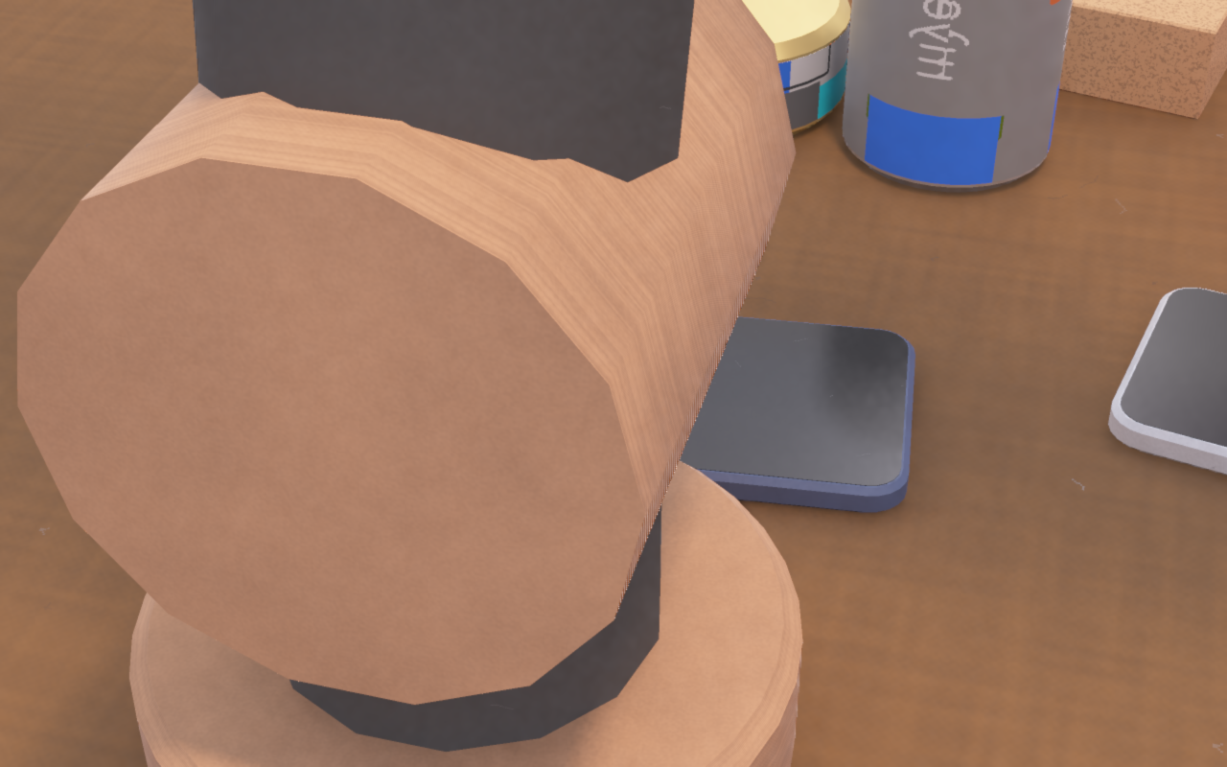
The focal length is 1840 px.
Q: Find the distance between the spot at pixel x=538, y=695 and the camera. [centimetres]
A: 33.6
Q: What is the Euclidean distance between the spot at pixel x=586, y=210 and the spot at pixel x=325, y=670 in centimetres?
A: 9.5
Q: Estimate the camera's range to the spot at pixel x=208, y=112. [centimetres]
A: 27.5
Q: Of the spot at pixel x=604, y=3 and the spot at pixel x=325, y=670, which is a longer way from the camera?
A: spot at pixel x=325, y=670
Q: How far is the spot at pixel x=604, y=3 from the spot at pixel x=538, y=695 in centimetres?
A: 13.5
